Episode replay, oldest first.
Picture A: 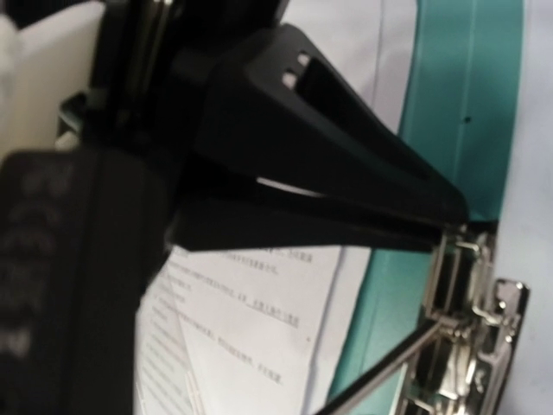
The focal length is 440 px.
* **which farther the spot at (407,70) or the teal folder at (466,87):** The spot at (407,70).
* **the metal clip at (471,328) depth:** 0.116m.
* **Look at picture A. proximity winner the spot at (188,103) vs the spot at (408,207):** The spot at (188,103).
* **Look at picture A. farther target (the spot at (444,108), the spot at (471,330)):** The spot at (444,108).
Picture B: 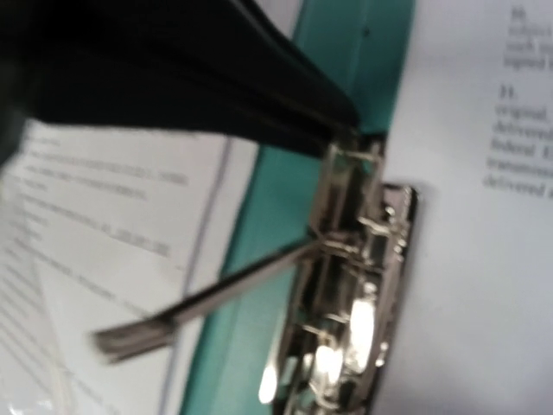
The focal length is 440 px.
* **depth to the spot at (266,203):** 0.142m.
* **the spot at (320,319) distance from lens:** 0.120m.
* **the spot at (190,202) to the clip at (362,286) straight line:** 0.075m.
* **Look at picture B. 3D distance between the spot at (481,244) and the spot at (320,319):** 0.048m.
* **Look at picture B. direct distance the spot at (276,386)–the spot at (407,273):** 0.051m.
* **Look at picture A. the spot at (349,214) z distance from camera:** 0.116m.
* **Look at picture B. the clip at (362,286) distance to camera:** 0.114m.
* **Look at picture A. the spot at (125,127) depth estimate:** 0.101m.
